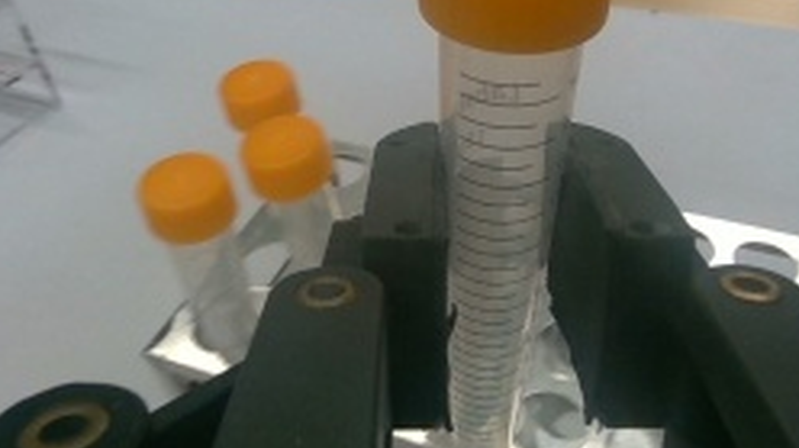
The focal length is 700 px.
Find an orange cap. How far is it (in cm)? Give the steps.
Position in the image: (188, 207)
Edge pixels: (146, 212), (231, 183)
Size in the image = √((231 - 146)² + (212 - 183)²) = 90 px
True size ≈ 1.9 cm
Distance from the camera = focal length · true size / size in the image = 700 · 1.9 / 90 = 14.8 cm
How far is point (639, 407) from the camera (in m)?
0.08
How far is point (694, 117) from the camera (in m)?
0.38
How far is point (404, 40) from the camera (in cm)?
45.2
